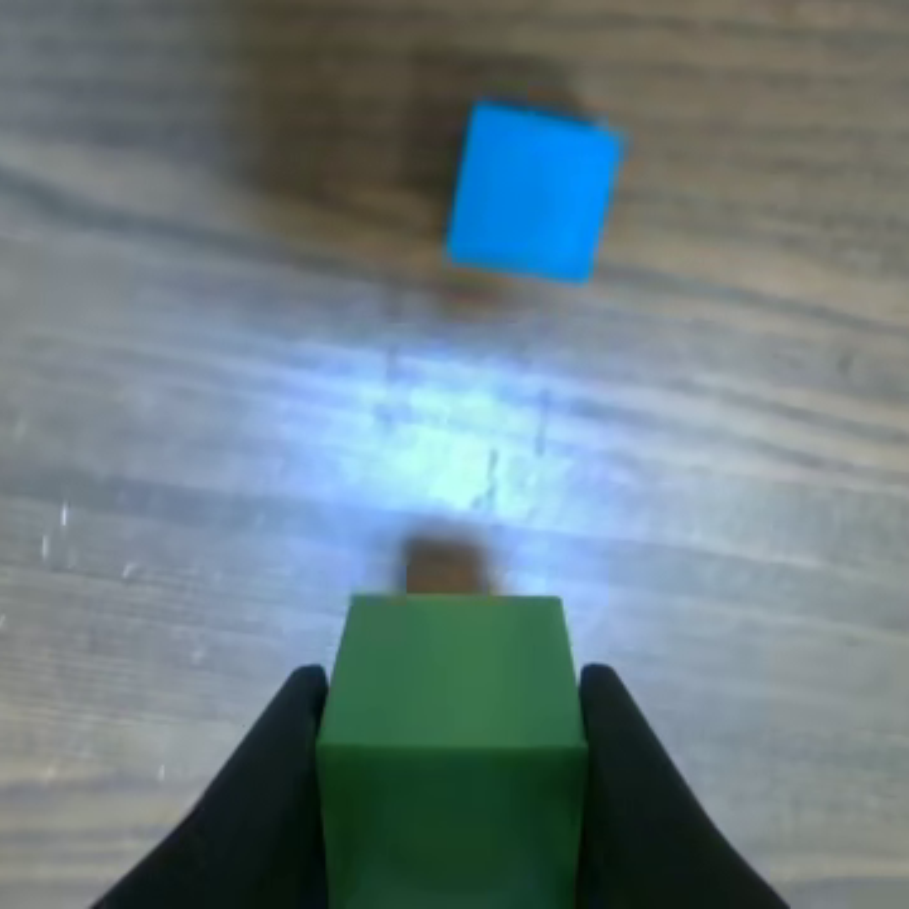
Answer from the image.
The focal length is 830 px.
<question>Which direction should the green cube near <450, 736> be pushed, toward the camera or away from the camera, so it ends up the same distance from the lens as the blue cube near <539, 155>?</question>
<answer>away from the camera</answer>
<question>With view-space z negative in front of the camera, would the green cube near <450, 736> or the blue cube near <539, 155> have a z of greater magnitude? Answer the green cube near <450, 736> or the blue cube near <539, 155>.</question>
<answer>the blue cube</answer>
